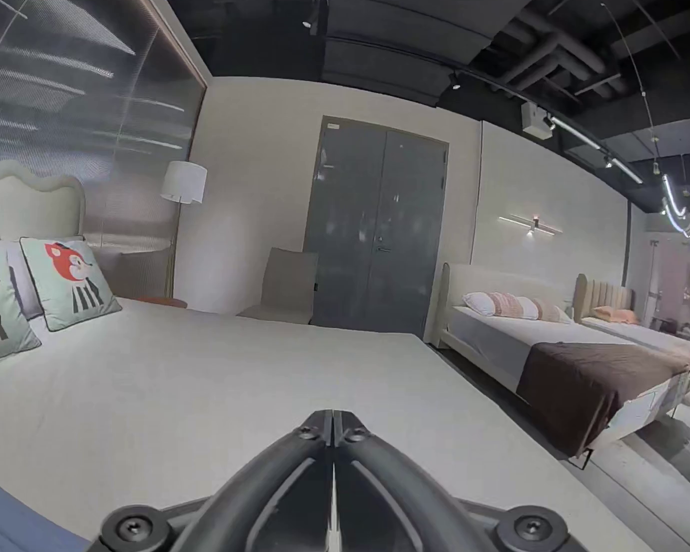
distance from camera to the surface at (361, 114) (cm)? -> Roughly 279.8 centimetres
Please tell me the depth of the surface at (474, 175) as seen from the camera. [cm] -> Roughly 302.8 centimetres
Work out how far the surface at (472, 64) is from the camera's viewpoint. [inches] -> Roughly 107.7 inches
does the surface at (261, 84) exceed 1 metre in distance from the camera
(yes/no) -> Yes
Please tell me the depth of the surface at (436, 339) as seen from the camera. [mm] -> Roughly 2997 millimetres
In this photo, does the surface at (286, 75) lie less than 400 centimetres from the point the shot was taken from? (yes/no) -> Yes
